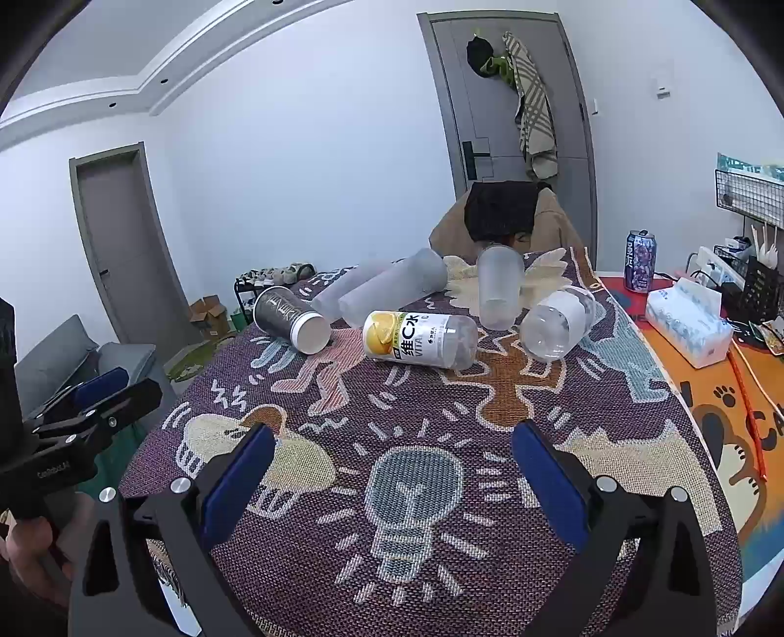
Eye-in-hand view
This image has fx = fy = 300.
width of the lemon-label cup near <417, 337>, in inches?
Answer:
I'd estimate 2.3 in.
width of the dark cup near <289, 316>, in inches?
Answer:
I'd estimate 2.6 in.
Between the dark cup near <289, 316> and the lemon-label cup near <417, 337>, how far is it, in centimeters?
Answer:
Roughly 20.0 cm.
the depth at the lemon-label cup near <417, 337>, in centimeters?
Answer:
Approximately 33.1 cm.
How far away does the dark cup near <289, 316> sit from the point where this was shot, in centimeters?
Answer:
About 42.1 cm.
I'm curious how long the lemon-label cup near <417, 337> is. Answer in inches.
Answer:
That's around 5.4 in.
